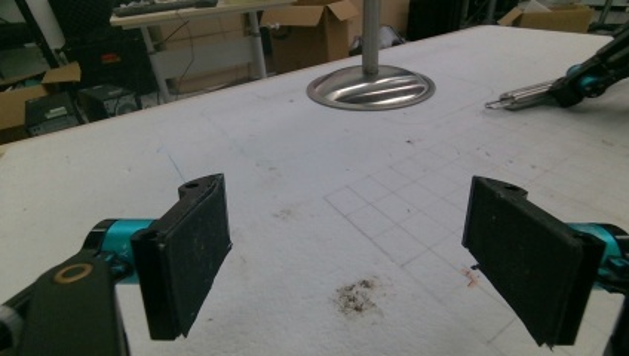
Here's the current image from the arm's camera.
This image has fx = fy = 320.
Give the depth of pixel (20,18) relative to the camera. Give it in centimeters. The camera is 218.8 cm from pixel (20,18).
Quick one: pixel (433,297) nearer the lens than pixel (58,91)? yes
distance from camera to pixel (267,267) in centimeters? Maybe 16.5 cm.
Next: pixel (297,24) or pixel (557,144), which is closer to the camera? Pixel (557,144).
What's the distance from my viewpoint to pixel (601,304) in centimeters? 13.5 cm, roughly.
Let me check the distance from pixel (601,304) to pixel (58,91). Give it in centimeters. Just about 244.3 cm.
